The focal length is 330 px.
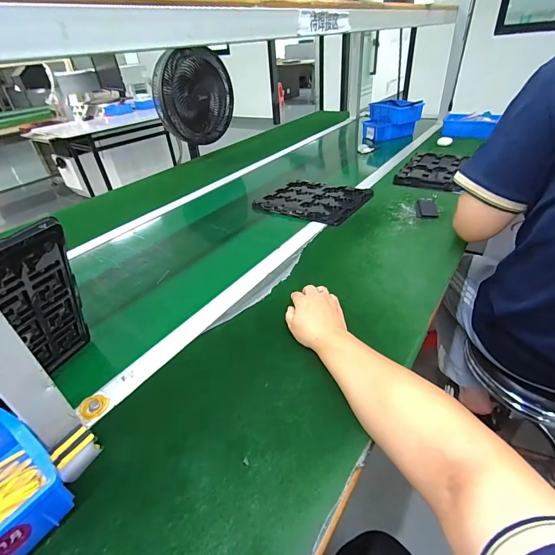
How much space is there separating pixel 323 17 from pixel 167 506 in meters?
0.81

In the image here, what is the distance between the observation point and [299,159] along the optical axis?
129.4 centimetres

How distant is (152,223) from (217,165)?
525 mm

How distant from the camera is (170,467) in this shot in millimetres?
366

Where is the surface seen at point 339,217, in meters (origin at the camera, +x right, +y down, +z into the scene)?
(0.154, -0.149, 0.812)

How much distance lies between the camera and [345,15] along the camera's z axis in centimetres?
68.7

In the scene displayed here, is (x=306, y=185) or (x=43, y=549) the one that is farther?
(x=306, y=185)

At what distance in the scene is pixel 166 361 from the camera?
0.49 m

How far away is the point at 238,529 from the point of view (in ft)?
1.03

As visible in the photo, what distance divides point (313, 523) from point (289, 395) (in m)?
0.14

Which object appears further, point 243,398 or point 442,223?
point 442,223

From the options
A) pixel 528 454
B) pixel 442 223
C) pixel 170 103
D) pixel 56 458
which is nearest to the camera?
pixel 56 458

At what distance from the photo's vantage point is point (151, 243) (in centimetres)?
80.4

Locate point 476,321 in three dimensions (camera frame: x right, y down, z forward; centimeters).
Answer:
(45.0, 10.0, 74.3)

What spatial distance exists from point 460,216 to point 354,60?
154.6 centimetres

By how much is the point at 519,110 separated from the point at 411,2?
2.710ft

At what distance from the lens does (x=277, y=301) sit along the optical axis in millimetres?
577

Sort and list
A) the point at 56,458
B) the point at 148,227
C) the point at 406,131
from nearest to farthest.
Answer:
the point at 56,458
the point at 148,227
the point at 406,131

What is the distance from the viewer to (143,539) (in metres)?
0.31

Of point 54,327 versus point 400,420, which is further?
point 54,327

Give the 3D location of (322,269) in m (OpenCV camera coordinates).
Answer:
(0.089, -0.017, 0.656)

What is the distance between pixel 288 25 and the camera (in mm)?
554

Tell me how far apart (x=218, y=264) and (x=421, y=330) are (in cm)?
44.4
